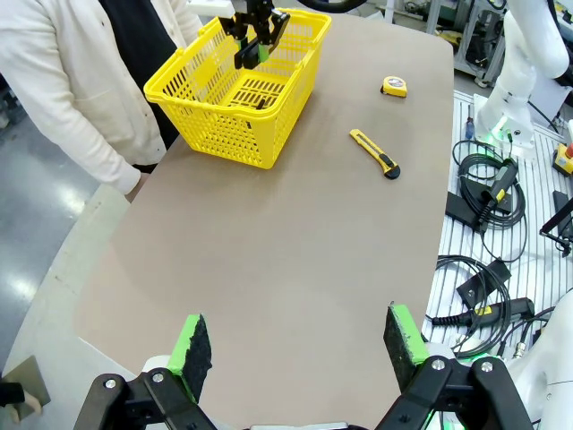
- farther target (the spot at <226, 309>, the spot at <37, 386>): spot at <37, 386>
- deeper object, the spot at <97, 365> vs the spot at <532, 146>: spot at <97, 365>
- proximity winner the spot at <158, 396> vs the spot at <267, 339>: spot at <158, 396>
